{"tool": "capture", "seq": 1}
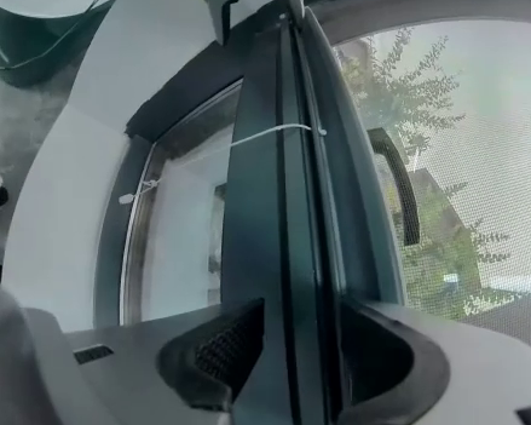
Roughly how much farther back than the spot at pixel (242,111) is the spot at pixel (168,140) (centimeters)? 45.8
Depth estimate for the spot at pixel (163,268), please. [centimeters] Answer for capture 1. 49.3
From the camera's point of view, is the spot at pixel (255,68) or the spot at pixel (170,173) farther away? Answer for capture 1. spot at pixel (170,173)
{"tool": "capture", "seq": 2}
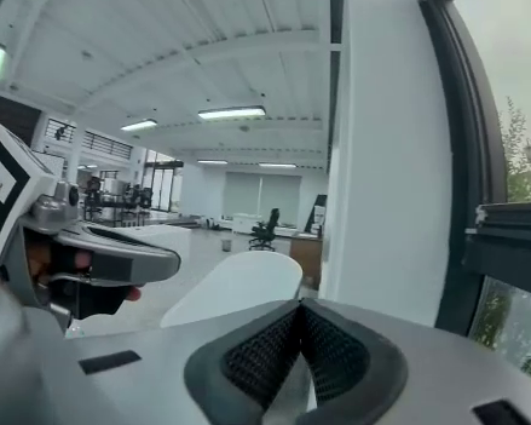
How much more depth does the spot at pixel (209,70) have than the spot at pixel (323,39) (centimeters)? 88.3
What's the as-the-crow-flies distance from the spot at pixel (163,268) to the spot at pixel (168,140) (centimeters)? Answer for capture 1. 43.1
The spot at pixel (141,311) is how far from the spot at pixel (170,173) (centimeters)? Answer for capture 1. 45.8
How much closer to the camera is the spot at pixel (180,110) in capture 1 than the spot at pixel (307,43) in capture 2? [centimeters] 99.0
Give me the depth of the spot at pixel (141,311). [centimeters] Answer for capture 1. 49.2
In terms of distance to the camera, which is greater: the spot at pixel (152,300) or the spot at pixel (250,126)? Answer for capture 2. spot at pixel (250,126)
